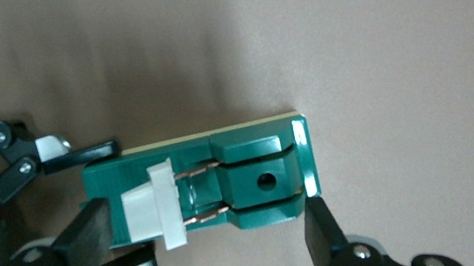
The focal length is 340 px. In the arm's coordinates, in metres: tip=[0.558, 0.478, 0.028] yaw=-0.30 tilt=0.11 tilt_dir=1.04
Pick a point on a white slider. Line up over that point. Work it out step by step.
White slider: pixel (154, 205)
Going straight down, the gripper lands at: (206, 210)
Gap right in the image ≈ -0.022 m
Gap up in the image ≈ 0.007 m
Image right, in the arm's axes = (cos(yaw), sin(yaw)) = (cos(-0.30), sin(-0.30)) = (0.955, -0.296)
Image up, in the arm's axes = (-sin(yaw), cos(yaw)) = (0.296, 0.955)
Move = gap right × image right + gap up × image up = -0.022 × (0.955, -0.296) + 0.007 × (0.296, 0.955) = (-0.019, 0.013) m
New position = tip + move = (0.558, 0.478) + (-0.019, 0.013) = (0.539, 0.491) m
Distance to move = √((-0.019)² + 0.013²) = 0.023 m
Lined up to begin with (within 0.02 m)? 0.023 ≥ 0.02, so no
